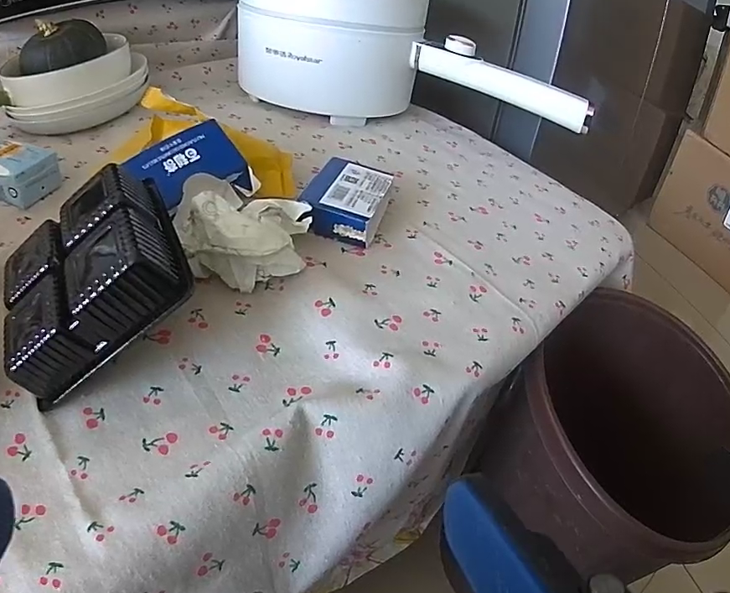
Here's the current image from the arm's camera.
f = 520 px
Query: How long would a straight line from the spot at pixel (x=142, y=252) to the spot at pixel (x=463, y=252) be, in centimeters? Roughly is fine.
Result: 25 cm
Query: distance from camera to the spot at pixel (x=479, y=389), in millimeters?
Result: 301 mm
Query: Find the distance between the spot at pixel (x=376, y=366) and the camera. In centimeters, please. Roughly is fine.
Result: 29 cm
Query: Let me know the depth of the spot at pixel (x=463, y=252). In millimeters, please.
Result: 394 mm
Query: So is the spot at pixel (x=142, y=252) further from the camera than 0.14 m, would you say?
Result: yes
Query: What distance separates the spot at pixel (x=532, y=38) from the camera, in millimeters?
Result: 615 mm
